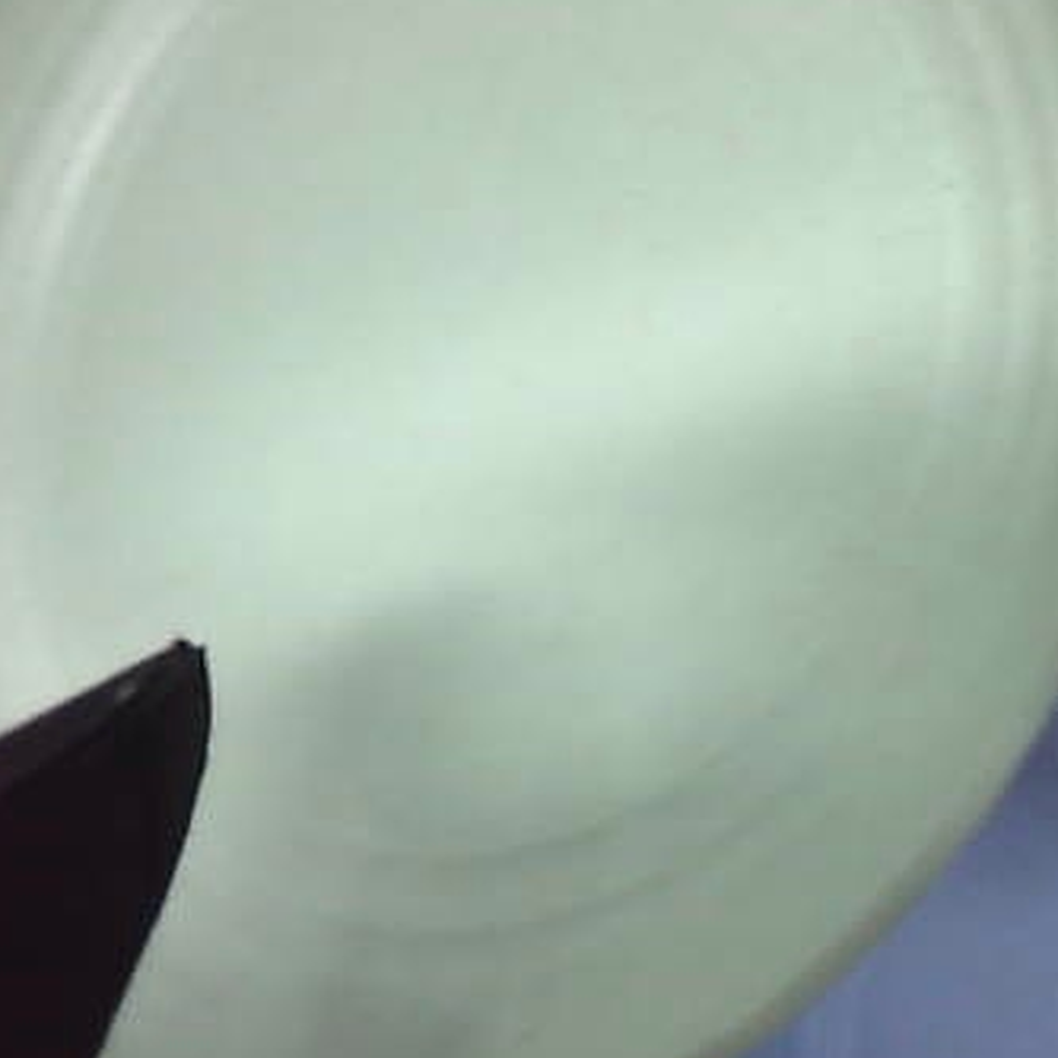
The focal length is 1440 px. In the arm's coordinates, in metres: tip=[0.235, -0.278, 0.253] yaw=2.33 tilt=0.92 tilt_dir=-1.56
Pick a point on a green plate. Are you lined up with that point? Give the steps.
Green plate: pixel (513, 354)
Going straight down, the gripper lands at: (865, 683)
Error right in the picture ≈ -0.052 m
Error up in the picture ≈ 0.044 m
Picture right, in the arm's axes = (cos(yaw), sin(yaw)) = (cos(2.33), sin(2.33)) = (-0.688, 0.725)
Picture up, in the arm's axes = (-sin(yaw), cos(yaw)) = (-0.725, -0.688)
Move = error right × picture right + error up × picture up = -0.052 × (-0.688, 0.725) + 0.044 × (-0.725, -0.688) = (0.004, -0.068) m
Target = tip + move = (0.235, -0.278) + (0.004, -0.068) = (0.239, -0.346) m
Length of the move = √(0.004² + (-0.068)²) = 0.068 m
Lined up (within 0.02 m)? 0.068 ≥ 0.02, so no
